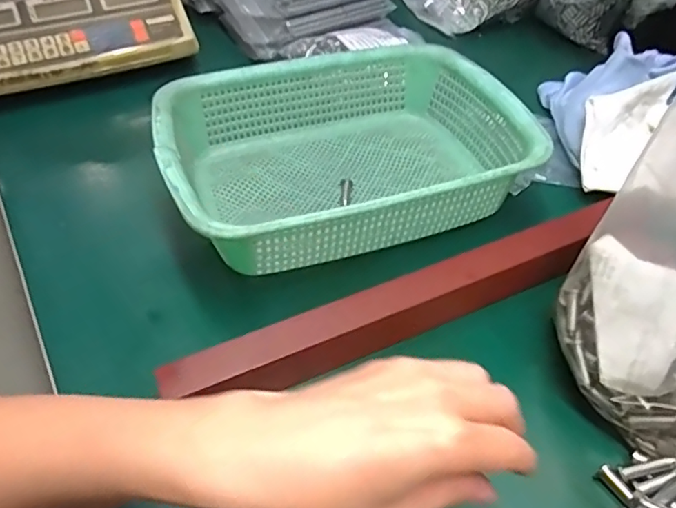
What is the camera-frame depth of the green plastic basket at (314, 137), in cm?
47.7
